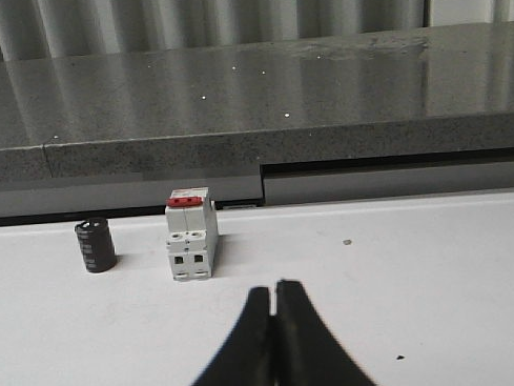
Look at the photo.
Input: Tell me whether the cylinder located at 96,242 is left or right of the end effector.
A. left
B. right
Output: A.
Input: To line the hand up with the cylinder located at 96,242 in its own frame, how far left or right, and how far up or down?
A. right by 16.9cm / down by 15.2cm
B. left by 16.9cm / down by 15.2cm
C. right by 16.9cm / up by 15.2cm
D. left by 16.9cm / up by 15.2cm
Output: B.
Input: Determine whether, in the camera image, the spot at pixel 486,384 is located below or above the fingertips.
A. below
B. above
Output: A.
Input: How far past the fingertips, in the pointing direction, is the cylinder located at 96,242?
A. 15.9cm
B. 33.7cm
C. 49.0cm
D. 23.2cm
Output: B.
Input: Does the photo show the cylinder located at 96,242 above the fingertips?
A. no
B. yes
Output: B.
